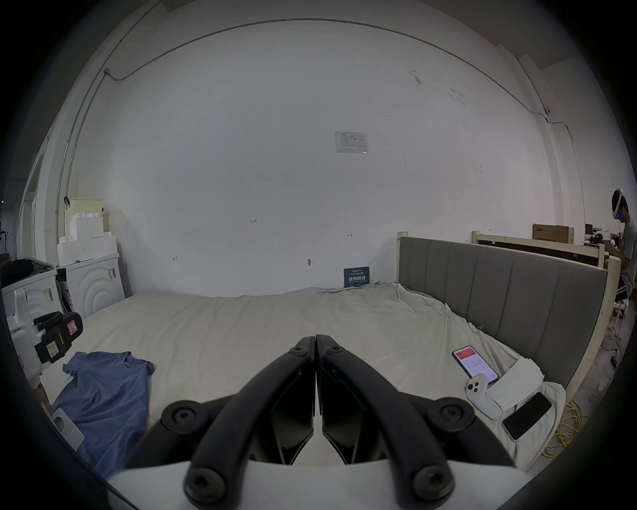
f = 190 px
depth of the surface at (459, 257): 59.6cm
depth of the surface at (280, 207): 113.3cm
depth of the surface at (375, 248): 122.0cm
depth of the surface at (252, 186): 109.7cm
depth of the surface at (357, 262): 122.1cm
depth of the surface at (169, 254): 109.7cm
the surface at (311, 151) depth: 109.7cm
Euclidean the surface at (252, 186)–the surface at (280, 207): 23.3cm
